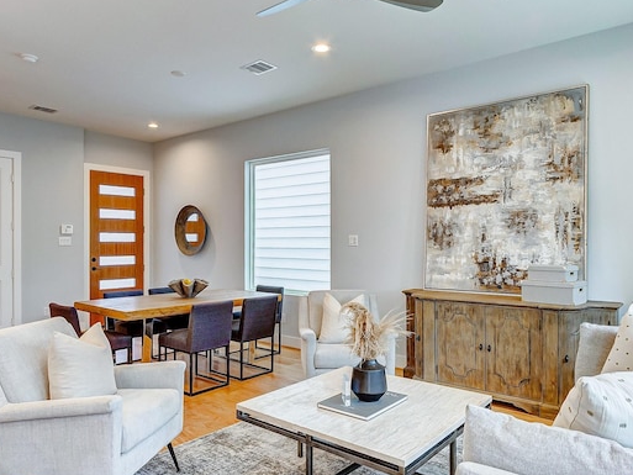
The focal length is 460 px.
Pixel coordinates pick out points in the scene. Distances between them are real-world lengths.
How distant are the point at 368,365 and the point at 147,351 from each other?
97.8 inches

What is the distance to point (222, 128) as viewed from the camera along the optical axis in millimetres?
6235

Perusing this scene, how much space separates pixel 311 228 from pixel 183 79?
2089mm

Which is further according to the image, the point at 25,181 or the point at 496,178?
the point at 25,181

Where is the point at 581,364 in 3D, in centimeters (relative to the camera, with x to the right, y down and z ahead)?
(133, 64, 229)

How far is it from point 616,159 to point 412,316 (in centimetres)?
196

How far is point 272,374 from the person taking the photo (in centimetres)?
439

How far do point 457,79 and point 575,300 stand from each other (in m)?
2.16

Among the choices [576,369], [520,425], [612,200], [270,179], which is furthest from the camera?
[270,179]

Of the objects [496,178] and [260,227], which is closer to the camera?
[496,178]

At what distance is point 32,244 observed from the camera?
590 cm

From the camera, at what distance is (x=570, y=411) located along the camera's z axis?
126cm

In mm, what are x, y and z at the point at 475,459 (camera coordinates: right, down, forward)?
(421, 587, 1210)

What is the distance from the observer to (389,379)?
274 cm

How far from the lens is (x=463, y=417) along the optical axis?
2.12 m

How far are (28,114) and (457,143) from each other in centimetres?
508

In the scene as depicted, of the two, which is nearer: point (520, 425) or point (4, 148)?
point (520, 425)

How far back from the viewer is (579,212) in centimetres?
347

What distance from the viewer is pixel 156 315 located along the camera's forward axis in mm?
3764

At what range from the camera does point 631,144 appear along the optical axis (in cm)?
330

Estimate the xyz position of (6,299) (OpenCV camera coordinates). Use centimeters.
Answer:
(-381, 76, 568)

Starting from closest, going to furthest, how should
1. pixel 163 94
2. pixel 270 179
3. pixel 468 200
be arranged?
pixel 468 200 < pixel 163 94 < pixel 270 179

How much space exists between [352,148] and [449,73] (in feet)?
4.00
